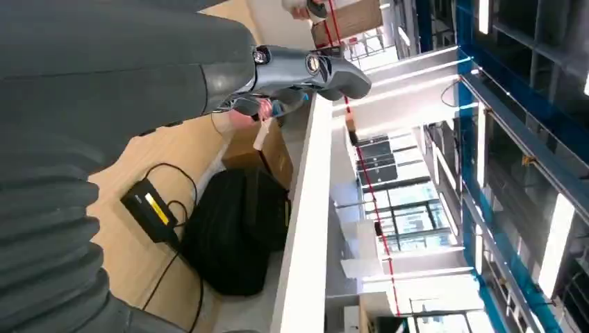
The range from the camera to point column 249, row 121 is 92.5 cm.
